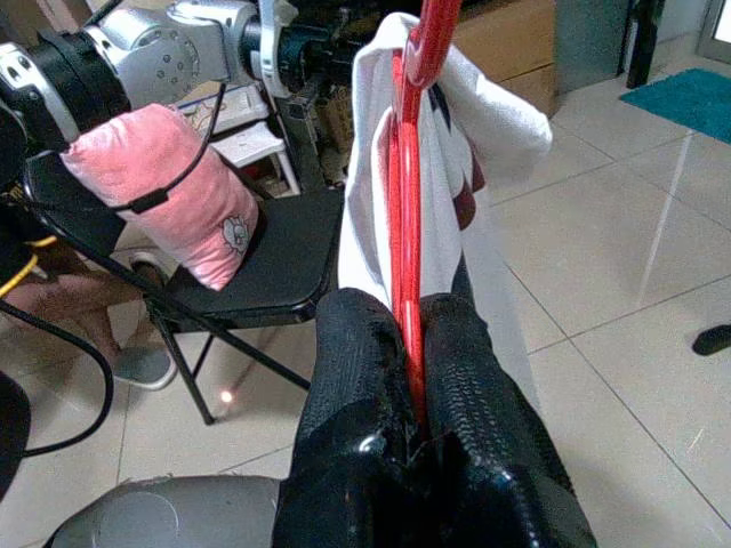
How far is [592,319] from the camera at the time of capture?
104.4cm

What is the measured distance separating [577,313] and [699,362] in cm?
24.7

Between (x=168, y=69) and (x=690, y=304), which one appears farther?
(x=690, y=304)

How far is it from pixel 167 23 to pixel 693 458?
3.370 feet

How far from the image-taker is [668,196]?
1256 mm

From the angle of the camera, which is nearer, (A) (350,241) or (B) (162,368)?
(A) (350,241)

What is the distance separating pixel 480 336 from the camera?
3.09 inches

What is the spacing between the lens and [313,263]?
0.91m

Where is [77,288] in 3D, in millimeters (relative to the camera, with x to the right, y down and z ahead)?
(-683, 56, 1100)

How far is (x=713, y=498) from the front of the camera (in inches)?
30.61

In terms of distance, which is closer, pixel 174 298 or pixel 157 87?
pixel 157 87

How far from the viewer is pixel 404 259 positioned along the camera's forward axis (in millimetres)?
92

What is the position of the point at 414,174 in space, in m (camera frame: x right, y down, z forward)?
(0.012, -0.021, 0.104)

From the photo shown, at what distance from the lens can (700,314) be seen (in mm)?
989

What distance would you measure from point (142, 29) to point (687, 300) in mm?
1151

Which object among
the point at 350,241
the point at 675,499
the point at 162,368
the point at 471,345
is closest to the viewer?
the point at 471,345

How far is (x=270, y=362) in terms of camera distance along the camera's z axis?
969 millimetres

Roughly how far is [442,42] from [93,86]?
308 millimetres

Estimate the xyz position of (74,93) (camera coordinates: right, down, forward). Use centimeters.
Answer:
(-18.8, -11.3, 30.1)

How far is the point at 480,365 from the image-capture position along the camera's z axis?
0.07m

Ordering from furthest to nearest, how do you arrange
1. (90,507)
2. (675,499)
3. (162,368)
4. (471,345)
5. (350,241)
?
(162,368), (675,499), (90,507), (350,241), (471,345)

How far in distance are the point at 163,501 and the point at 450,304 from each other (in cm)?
27.6

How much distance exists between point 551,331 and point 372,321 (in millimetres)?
1067
